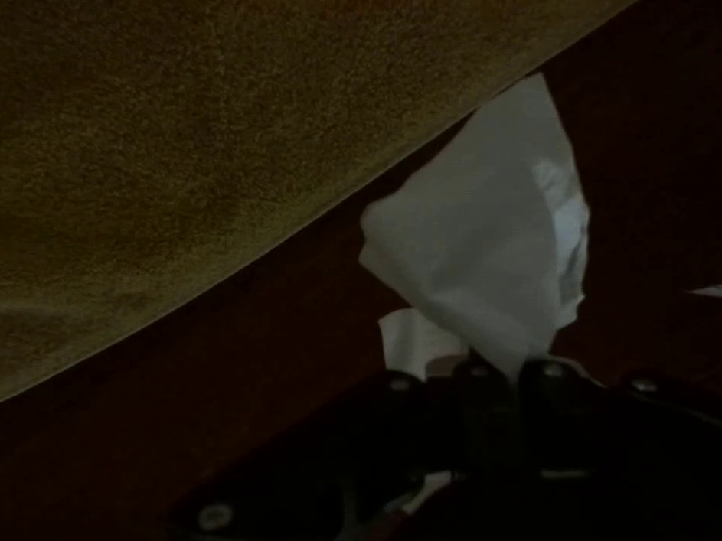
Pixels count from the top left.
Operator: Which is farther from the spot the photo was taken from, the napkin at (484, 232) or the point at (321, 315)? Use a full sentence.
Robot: Comparing the point at (321, 315) and the napkin at (484, 232), the more distant object is the point at (321, 315).
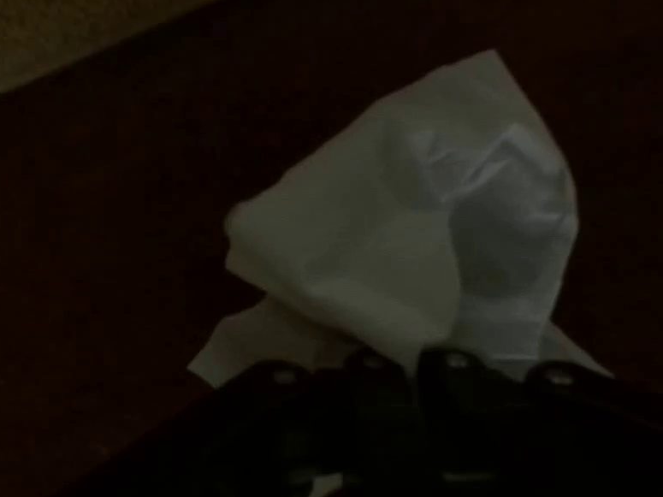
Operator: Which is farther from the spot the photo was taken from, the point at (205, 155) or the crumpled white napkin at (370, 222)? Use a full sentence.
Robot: Comparing the crumpled white napkin at (370, 222) and the point at (205, 155), the more distant object is the point at (205, 155).
